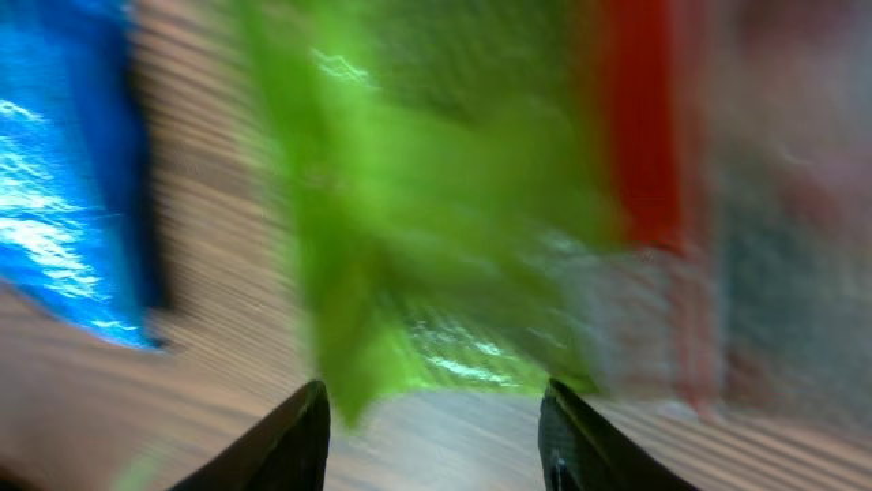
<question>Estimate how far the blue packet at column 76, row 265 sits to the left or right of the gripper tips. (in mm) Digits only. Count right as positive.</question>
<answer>-93</answer>
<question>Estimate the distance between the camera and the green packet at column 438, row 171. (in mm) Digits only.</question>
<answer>93</answer>
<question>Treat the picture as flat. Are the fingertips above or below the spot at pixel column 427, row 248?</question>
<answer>below</answer>
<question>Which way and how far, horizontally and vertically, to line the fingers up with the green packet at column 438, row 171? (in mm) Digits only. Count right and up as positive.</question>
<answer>1, 46</answer>
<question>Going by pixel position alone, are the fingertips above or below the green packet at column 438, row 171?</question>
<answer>below</answer>
